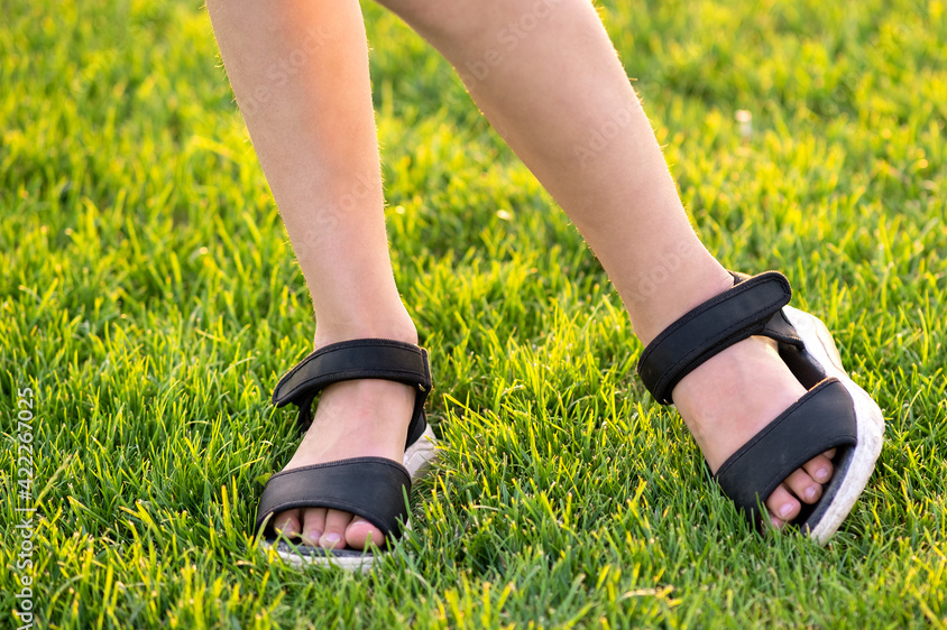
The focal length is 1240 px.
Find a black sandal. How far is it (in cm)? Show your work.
Position in the image: (796, 424)
Opposite edges: (708, 300), (852, 507)
Size in pixels = sqrt((852 - 708)**2 + (507 - 300)**2) = 252 px
True size ~ 13.1 cm
Depth = focal length * true size / size in pixels = 1240 * 13.1 / 252 = 64.5 cm
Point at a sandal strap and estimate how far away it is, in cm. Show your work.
Position in the image: (358, 367)
Opposite edges: (277, 382), (428, 371)
Size in pixels = sqrt((428 - 277)**2 + (382 - 371)**2) = 151 px
True size ~ 8.3 cm
Depth = focal length * true size / size in pixels = 1240 * 8.3 / 151 = 68.2 cm
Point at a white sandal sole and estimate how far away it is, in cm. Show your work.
Position in the image: (863, 420)
Opposite edges: (816, 317), (836, 530)
Size in pixels = sqrt((836 - 816)**2 + (530 - 317)**2) = 214 px
True size ~ 11.2 cm
Depth = focal length * true size / size in pixels = 1240 * 11.2 / 214 = 64.9 cm
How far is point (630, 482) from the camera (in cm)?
68.0
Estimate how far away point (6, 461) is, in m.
0.708
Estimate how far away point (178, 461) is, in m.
0.690
